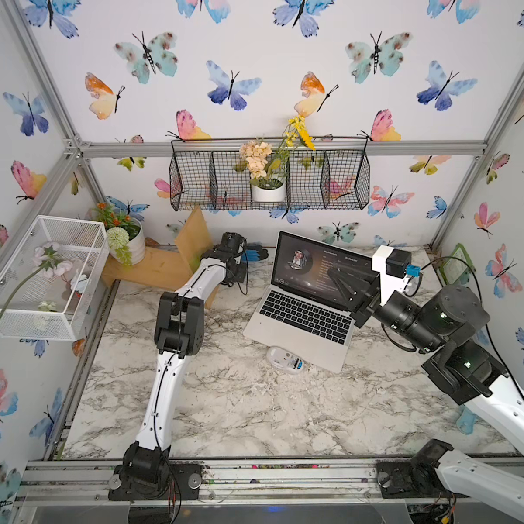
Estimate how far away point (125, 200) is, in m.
1.115
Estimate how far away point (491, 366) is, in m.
0.480
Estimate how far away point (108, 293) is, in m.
1.163
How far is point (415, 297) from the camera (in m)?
1.095
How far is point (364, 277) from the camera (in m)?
0.551
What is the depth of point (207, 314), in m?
1.050
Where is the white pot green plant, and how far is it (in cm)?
(125, 239), 95.6 cm
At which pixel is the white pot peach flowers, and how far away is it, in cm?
(268, 169), 87.9 cm
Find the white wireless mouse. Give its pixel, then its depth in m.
(280, 357), 0.922 m
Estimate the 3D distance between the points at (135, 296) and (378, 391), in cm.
80.4
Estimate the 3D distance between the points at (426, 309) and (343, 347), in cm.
51.3
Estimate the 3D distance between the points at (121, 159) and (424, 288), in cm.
106.3
